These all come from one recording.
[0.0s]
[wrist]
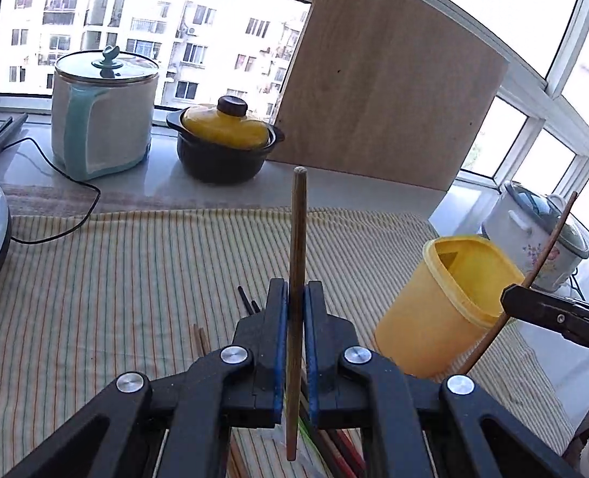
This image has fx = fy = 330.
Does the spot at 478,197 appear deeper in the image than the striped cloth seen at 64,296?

Yes.

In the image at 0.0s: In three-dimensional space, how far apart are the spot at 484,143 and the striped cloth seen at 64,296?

Close to 1.197 metres.

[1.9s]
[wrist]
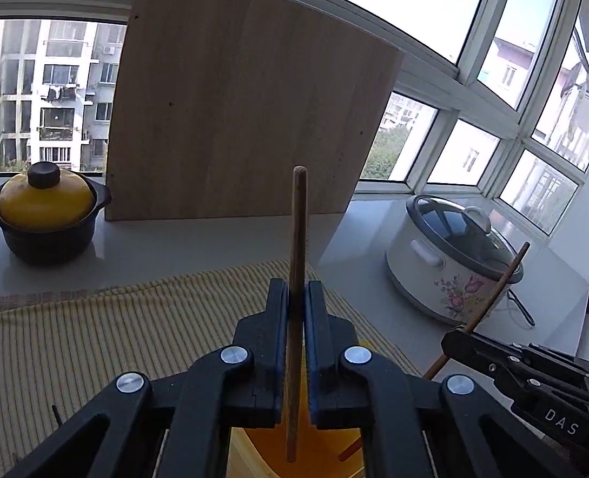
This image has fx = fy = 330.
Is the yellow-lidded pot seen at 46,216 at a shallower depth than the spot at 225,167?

Yes.

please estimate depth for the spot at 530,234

About 1.375 metres from the camera.

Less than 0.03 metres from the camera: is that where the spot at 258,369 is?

No.

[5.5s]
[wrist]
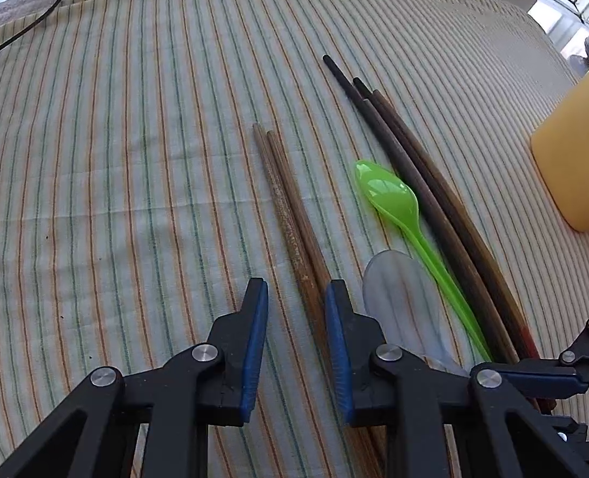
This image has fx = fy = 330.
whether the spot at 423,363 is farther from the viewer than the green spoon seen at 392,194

No.

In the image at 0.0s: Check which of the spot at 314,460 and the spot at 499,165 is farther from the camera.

The spot at 499,165 is further.

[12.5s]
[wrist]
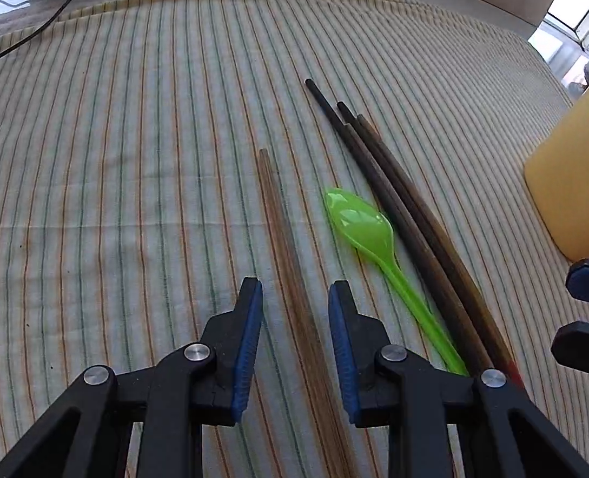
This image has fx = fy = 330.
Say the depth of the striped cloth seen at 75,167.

About 0.131 metres.

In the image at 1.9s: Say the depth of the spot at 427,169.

Roughly 1.071 metres from the viewpoint.

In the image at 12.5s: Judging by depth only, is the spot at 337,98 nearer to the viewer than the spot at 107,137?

No.

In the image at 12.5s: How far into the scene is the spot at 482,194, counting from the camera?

0.184 metres.

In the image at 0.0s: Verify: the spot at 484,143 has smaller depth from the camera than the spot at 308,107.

No.

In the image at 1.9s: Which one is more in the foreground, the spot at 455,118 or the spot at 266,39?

The spot at 266,39, it seems.

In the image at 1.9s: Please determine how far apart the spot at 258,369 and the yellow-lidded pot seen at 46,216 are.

About 0.400 metres.

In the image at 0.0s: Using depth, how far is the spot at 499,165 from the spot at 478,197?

About 0.277 metres apart.

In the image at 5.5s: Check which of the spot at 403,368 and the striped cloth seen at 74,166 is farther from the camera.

That's the striped cloth seen at 74,166.

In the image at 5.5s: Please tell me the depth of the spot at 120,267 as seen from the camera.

Its depth is about 0.121 metres.

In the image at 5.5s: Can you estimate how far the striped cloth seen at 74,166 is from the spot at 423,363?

They're about 0.158 metres apart.

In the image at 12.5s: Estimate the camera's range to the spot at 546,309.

Its depth is about 0.160 metres.

